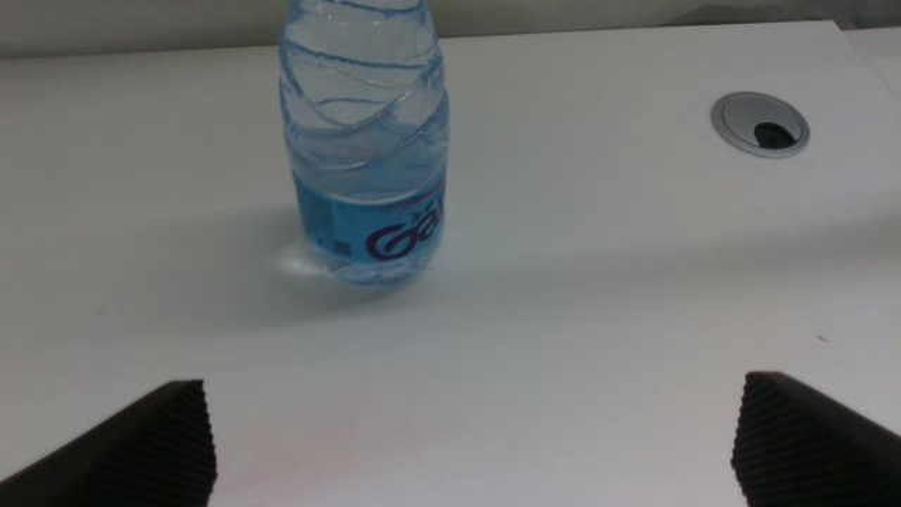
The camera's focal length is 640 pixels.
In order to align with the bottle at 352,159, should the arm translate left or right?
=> left
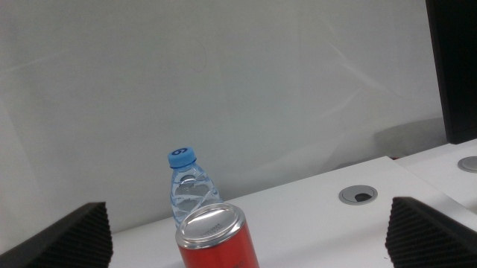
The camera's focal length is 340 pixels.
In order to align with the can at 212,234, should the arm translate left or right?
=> left
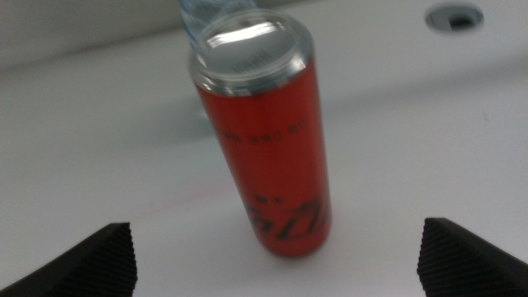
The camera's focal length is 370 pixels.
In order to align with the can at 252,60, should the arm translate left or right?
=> left
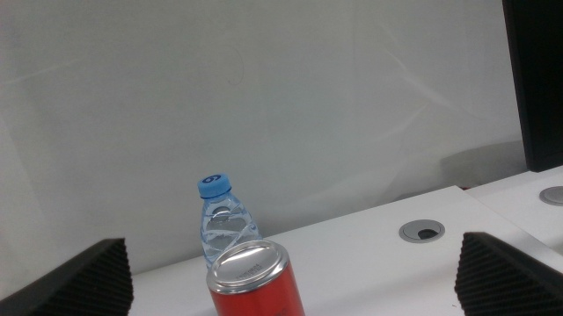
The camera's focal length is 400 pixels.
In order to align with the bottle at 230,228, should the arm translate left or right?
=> left
